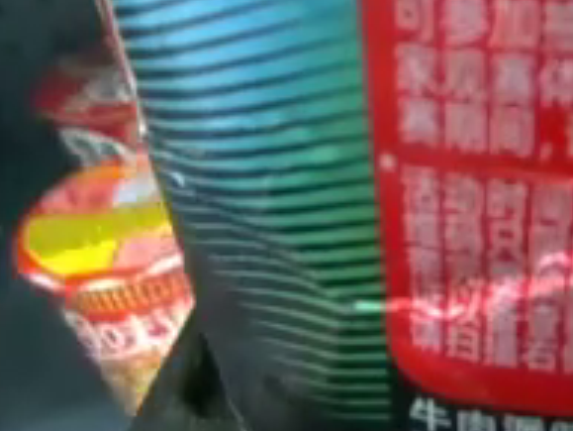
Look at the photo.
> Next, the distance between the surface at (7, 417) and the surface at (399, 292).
~0.426 m.
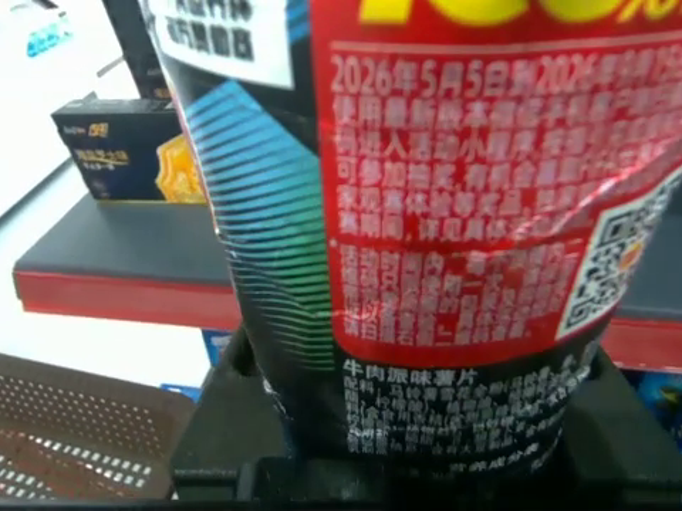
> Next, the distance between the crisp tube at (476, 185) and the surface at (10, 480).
~0.465 m.
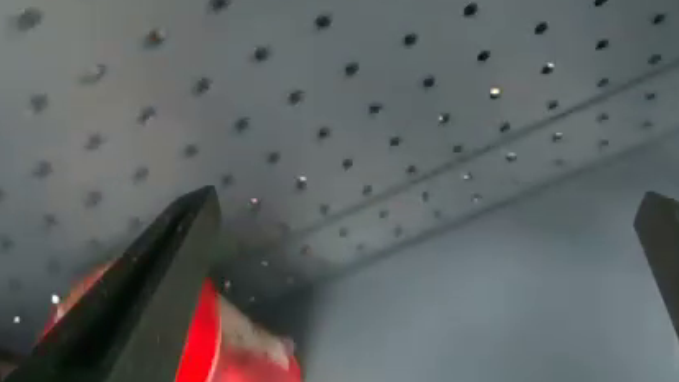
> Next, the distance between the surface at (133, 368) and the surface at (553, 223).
~0.261 m.
